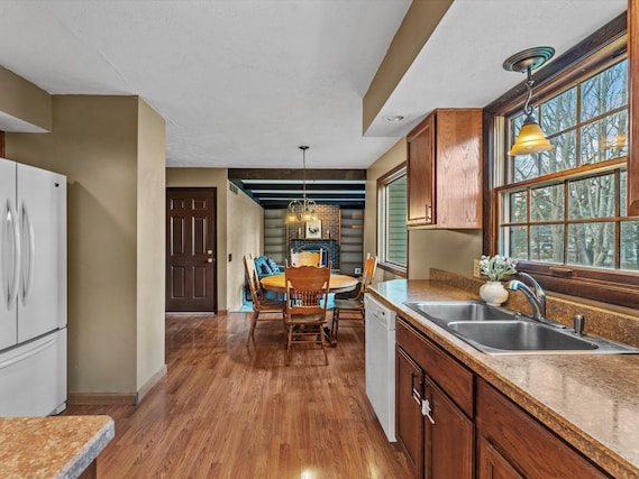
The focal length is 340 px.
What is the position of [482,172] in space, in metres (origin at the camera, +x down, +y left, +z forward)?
(-0.45, -1.07, 2.29)

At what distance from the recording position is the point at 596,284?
1.48 metres

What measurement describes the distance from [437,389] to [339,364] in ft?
6.93

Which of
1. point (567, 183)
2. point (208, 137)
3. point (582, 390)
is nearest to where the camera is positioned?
point (582, 390)

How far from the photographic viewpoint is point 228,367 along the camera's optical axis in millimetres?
3320

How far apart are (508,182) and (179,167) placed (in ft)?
15.8

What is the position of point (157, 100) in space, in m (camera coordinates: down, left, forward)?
(-1.15, 1.34, 2.72)

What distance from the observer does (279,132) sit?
363 cm

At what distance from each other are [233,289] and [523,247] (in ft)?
15.2

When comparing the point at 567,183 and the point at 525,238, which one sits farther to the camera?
the point at 525,238

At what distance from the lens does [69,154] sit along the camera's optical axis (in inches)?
101

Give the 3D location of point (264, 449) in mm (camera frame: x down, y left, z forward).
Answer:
(1296, 345, 2070)

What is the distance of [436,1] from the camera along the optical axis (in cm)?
138

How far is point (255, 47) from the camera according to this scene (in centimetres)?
199

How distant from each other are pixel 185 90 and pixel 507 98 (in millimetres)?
2220

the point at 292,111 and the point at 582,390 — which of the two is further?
the point at 292,111

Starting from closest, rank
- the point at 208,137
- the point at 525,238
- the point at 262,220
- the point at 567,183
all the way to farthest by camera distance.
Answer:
the point at 567,183 < the point at 525,238 < the point at 208,137 < the point at 262,220

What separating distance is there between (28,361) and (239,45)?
2.38 metres

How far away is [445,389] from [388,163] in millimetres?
3580

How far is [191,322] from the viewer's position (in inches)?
196

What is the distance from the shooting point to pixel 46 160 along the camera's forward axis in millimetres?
2553

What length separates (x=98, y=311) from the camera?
8.48ft

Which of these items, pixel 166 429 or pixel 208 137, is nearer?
pixel 166 429
